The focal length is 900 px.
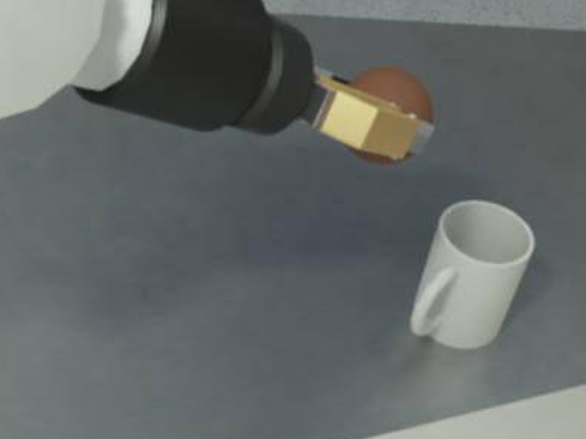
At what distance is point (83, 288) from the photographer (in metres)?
0.681

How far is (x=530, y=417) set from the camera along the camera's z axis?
63.6 centimetres

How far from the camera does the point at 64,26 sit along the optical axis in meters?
0.336

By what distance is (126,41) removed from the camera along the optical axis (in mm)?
369

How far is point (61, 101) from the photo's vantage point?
85.1 centimetres
